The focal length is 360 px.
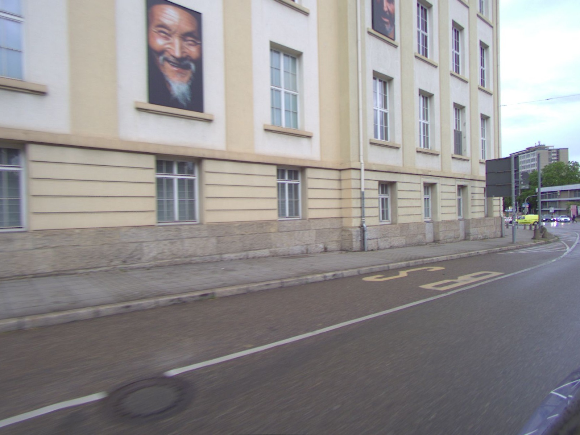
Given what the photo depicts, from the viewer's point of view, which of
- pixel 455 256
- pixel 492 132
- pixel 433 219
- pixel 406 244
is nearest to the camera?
pixel 455 256

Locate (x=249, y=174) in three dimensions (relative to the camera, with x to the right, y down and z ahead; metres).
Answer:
(-1.38, -1.39, 12.16)

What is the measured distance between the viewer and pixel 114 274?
8374 millimetres

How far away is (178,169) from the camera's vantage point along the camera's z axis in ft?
36.5

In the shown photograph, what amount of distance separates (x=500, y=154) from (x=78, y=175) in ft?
87.8

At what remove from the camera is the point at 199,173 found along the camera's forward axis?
11.2 meters

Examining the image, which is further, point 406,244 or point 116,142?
point 406,244

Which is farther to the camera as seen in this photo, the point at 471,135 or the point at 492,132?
the point at 492,132

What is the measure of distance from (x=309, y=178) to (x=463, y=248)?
7.59 meters

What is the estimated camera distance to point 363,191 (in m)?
15.2

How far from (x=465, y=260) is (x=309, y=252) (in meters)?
5.54

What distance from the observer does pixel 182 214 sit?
11.2 meters

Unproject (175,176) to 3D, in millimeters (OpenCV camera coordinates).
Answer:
(-3488, -1206, 10759)

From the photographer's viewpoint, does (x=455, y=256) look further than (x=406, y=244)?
No

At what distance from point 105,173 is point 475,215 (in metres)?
21.5

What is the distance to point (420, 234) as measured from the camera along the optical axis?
1839 centimetres

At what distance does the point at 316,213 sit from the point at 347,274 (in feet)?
15.9

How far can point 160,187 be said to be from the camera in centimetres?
1077

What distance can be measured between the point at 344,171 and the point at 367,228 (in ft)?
8.14

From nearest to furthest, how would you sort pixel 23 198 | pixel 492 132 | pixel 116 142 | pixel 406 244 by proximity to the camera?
1. pixel 23 198
2. pixel 116 142
3. pixel 406 244
4. pixel 492 132

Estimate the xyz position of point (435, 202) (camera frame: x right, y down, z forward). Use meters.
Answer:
(7.97, -0.82, 20.17)

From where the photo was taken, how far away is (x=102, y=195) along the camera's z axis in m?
9.05

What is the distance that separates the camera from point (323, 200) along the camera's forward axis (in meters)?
14.6
